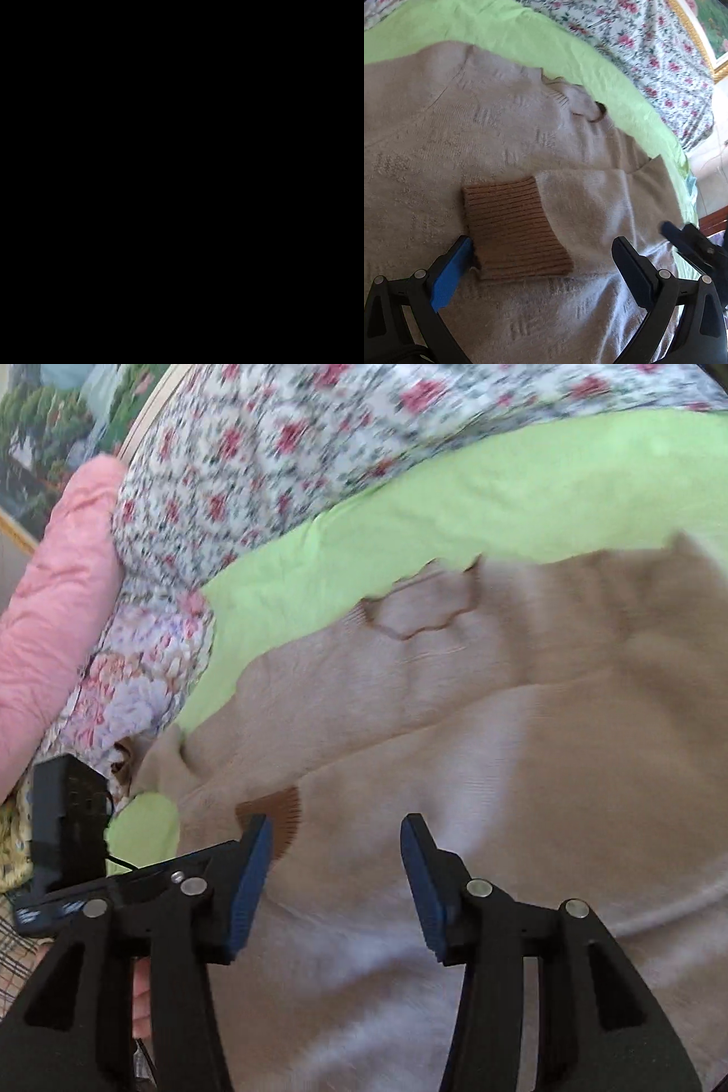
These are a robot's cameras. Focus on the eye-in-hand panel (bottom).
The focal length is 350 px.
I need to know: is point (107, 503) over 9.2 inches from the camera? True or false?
true
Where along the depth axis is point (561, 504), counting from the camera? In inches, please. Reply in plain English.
8.9 inches or so.
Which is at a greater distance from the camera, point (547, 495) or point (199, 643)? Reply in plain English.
Point (199, 643) is the more distant one.
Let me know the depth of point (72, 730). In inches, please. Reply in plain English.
18.2 inches, roughly.
